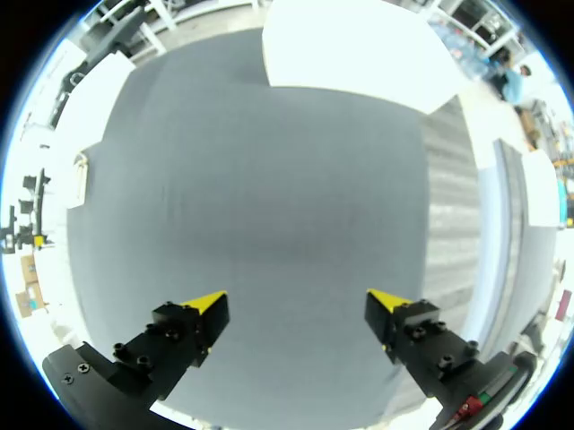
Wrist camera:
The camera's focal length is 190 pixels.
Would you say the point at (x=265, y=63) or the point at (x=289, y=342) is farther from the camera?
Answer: point at (x=289, y=342)
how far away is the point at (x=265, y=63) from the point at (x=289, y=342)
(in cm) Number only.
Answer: 53.9
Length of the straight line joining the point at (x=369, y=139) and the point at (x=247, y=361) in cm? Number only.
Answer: 52.2
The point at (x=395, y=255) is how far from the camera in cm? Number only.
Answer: 32.4
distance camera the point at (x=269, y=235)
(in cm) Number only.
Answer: 32.4
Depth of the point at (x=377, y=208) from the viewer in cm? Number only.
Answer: 32.4
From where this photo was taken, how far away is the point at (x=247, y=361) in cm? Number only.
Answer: 32.4
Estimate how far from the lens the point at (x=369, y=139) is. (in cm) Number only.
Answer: 32.5
